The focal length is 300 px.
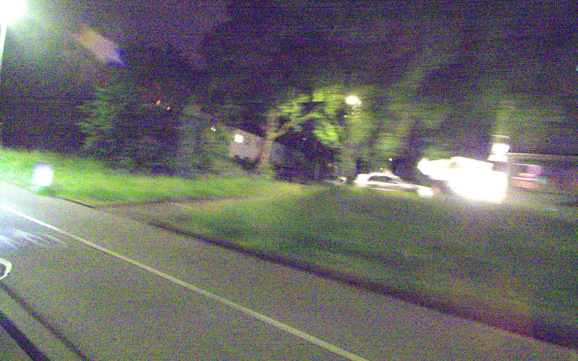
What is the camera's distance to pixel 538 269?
15.4 feet

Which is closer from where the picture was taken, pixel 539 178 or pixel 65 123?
pixel 539 178

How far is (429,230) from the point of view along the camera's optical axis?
6484 mm

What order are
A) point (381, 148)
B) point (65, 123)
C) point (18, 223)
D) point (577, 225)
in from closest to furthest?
1. point (18, 223)
2. point (577, 225)
3. point (381, 148)
4. point (65, 123)

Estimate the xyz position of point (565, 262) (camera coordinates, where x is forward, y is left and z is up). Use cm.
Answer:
(487, -452, -116)

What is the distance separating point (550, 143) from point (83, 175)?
2271cm

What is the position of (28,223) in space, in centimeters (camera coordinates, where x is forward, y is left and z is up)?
(603, 531, -68)

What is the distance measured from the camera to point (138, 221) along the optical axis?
7.52 meters

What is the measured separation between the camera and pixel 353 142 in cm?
1523

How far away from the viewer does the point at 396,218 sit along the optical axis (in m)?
7.41

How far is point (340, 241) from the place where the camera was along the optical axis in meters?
5.92

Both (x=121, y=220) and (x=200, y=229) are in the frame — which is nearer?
(x=200, y=229)

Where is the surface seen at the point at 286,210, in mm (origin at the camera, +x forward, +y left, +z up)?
(7855, 113, -564)

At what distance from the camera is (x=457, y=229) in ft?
20.1

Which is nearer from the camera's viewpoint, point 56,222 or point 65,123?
point 56,222

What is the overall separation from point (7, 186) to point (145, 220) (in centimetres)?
796

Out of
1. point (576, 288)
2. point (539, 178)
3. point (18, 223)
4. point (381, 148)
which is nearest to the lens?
point (576, 288)

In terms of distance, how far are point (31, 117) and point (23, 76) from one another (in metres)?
10.4

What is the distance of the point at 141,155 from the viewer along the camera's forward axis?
14744 millimetres

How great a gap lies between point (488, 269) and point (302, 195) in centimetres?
589

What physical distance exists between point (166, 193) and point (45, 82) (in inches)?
1484

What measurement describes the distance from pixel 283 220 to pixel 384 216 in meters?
2.44

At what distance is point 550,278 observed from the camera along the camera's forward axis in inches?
175
